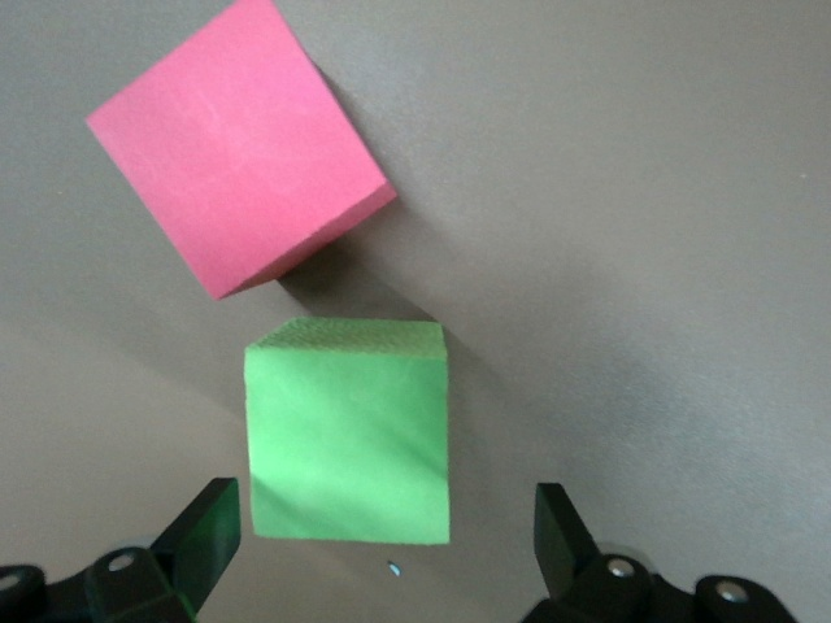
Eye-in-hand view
What 3D move, in the hand's own frame, puts the fingertips on the green block at (347, 396)? No need to be exact. left 1 centimetre; up 4 centimetres; back 2 centimetres
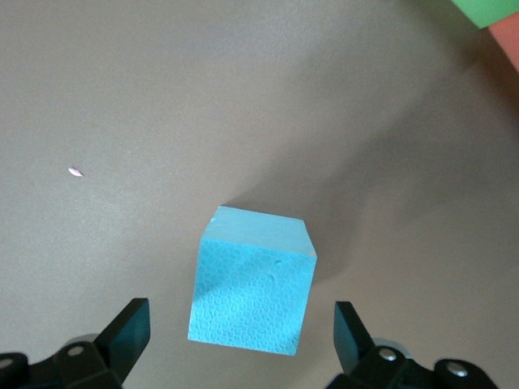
What 3D move, in the hand's own frame, puts the fingertips on the light blue block at (256, 257)? No need to be exact. right 1 centimetre; up 3 centimetres; back 1 centimetre
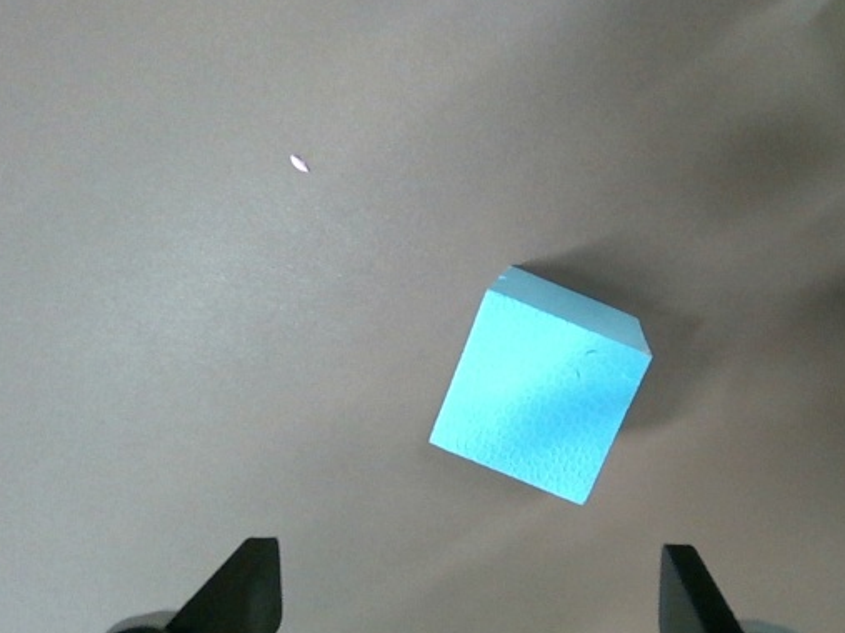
What 3D move, in the hand's own frame, puts the fingertips on the light blue block? No need to be exact. right 2 centimetres; up 5 centimetres; forward 5 centimetres
